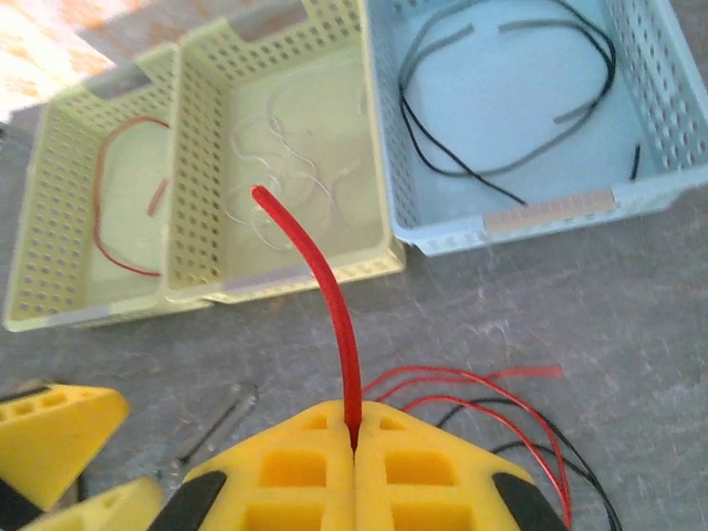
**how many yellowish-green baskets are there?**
there are two yellowish-green baskets.

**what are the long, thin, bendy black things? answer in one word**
cables

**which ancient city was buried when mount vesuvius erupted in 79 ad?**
pompeii was buried by the eruption of mount vesuvius.

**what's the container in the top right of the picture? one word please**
basket

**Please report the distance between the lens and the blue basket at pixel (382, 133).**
It's about 0.338 metres away.

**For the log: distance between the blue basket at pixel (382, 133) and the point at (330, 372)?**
About 0.211 metres.

